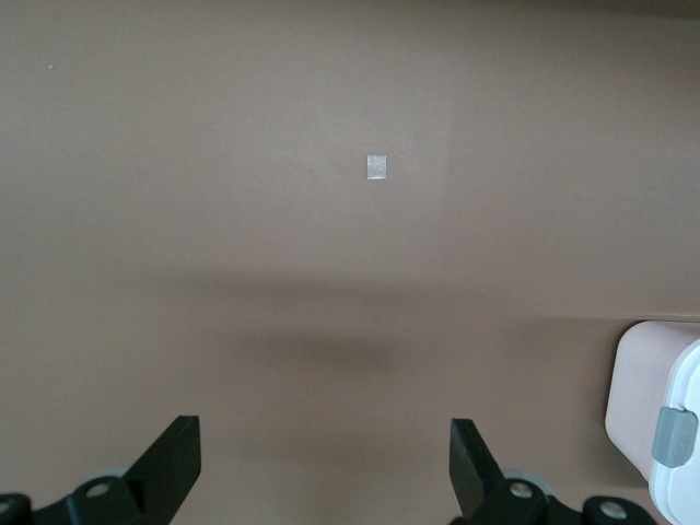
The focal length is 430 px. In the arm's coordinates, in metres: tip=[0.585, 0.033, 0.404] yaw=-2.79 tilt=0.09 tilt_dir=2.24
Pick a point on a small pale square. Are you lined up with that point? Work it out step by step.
Small pale square: pixel (375, 166)
Spot straight below the gripper: (337, 261)
Offset right in the image ≈ 0.052 m
Offset up in the image ≈ 0.122 m
Image right, in the arm's axes = (cos(yaw), sin(yaw)) = (cos(-2.79), sin(-2.79)) = (-0.939, -0.344)
Image up, in the arm's axes = (-sin(yaw), cos(yaw)) = (0.344, -0.939)
Move = offset right * image right + offset up * image up = 0.052 * (-0.939, -0.344) + 0.122 * (0.344, -0.939) = (-0.007, -0.132) m
New position = tip + move = (0.585, 0.033) + (-0.007, -0.132) = (0.578, -0.099) m
Length of the move = sqrt((-0.007)^2 + (-0.132)^2) = 0.132 m
Lined up (within 0.02 m)? 0.132 >= 0.02, so no
